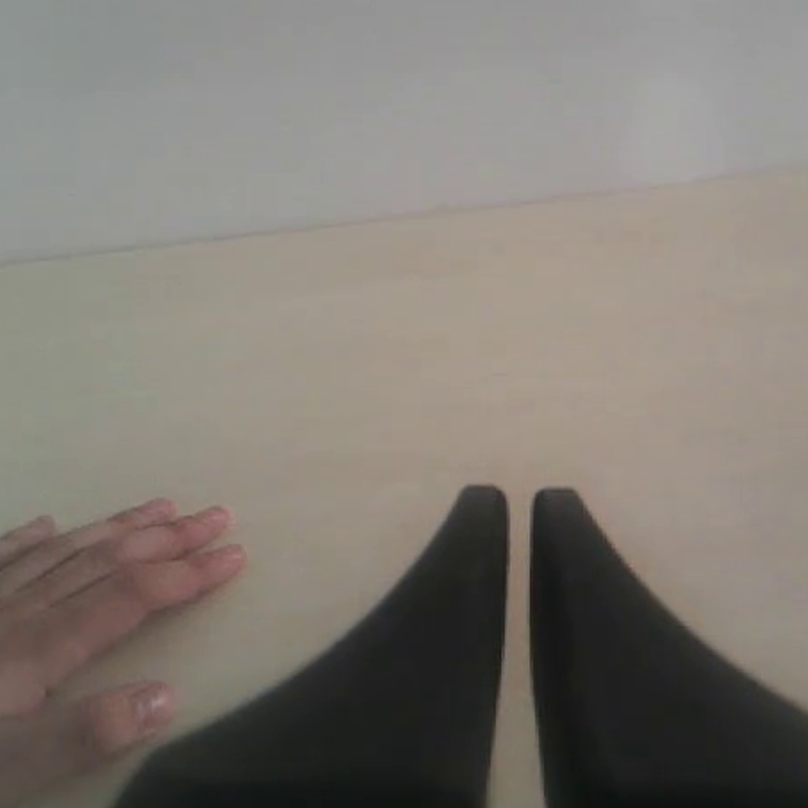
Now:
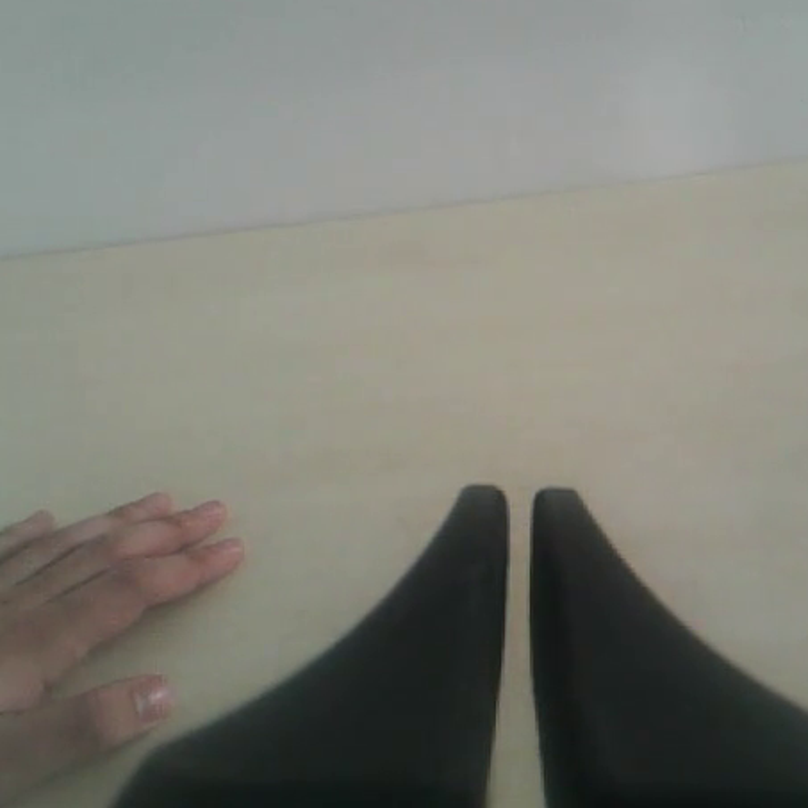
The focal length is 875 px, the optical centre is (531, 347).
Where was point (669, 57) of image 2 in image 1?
[670, 65]
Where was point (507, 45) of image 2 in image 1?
[508, 53]
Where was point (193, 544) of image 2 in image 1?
[195, 550]
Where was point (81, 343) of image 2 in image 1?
[83, 349]
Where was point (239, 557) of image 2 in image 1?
[241, 563]
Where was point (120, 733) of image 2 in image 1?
[120, 738]
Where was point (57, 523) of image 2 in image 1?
[60, 528]
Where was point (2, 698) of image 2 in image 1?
[4, 703]
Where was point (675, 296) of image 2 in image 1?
[675, 303]
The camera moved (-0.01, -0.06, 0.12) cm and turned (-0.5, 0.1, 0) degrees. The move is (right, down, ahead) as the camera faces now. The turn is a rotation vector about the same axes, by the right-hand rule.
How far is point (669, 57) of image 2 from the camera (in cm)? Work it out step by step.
Same point in image 1: (670, 65)
Lens distortion: small
Without the rotation = (670, 65) rotated by (0.5, -0.1, 0) degrees = (669, 57)
Parallax in x = 669 - 669 = 0 px, too small to triangulate
Depth by eye ~ 59.9 cm
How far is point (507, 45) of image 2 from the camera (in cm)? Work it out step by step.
Same point in image 1: (508, 53)
Lens distortion: small
Without the rotation = (508, 53) rotated by (0.5, -0.1, 0) degrees = (506, 44)
Parallax in x = 506 - 507 = -1 px, too small to triangulate
Depth by eye ~ 59.0 cm
